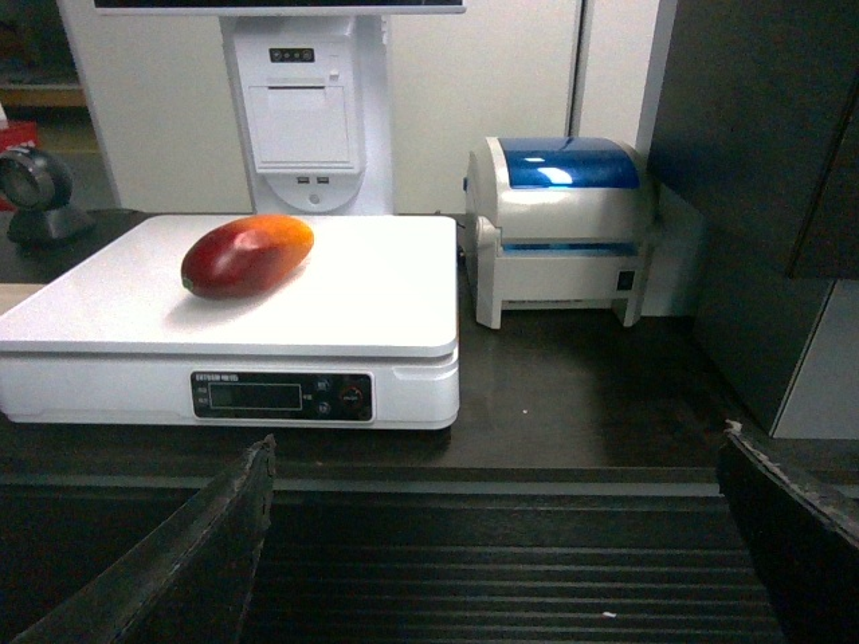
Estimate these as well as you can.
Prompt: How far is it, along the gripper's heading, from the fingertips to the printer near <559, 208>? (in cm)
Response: 42.8 cm

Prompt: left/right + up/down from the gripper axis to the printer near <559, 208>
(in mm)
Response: right by 98 mm and down by 84 mm

